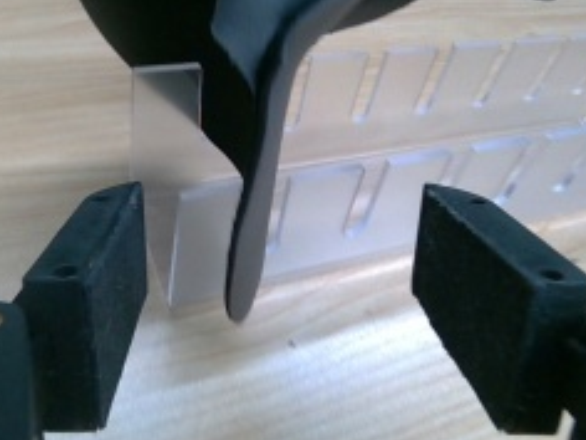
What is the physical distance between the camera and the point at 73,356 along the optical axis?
0.245 feet

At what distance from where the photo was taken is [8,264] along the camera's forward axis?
0.868ft

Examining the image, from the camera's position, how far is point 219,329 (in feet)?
0.878

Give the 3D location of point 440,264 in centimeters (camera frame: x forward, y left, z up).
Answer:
(10.5, -2.7, -0.8)

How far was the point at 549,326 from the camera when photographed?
3.13 inches

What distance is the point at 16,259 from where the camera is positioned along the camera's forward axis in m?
0.269

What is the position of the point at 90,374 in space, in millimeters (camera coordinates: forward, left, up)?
(76, 29, -22)

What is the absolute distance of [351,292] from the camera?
301 millimetres

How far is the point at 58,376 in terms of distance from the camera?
7.5cm

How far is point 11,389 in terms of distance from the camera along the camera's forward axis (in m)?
0.056

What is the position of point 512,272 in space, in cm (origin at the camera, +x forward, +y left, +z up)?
(8.3, -3.1, -0.7)

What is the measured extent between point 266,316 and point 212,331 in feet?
0.098

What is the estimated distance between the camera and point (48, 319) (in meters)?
0.072
